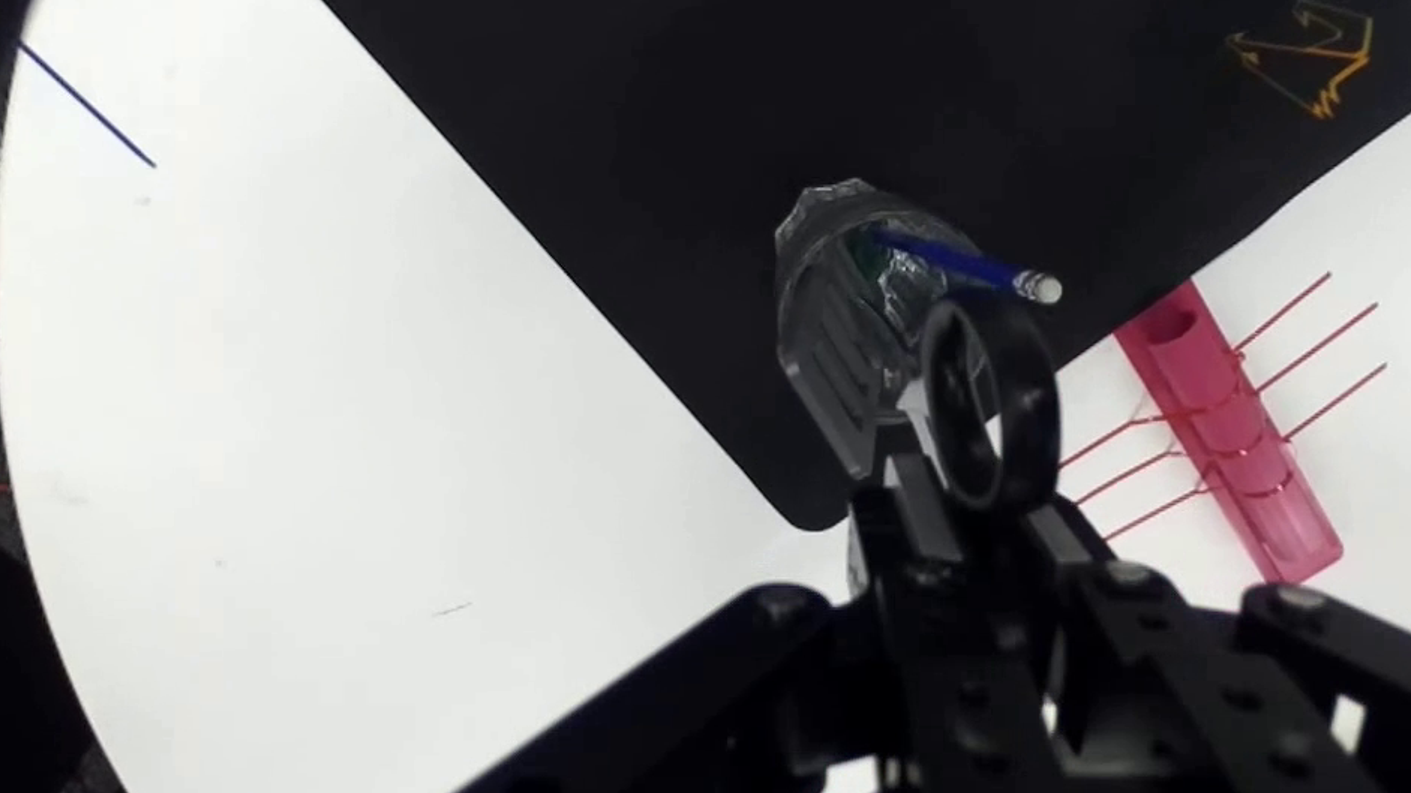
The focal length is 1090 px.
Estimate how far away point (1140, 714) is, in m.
0.109
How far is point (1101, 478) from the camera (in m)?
0.561
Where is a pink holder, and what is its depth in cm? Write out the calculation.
Position in the image: (1227, 421)
Edges: (1192, 463), (1271, 416)
Size in pixels = √((1271 - 1192)² + (463 - 416)²) = 92 px
True size ≈ 4.4 cm
Distance = focal length · true size / size in pixels = 1090 · 4.4 / 92 = 52.1 cm
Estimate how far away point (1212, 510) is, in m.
0.575
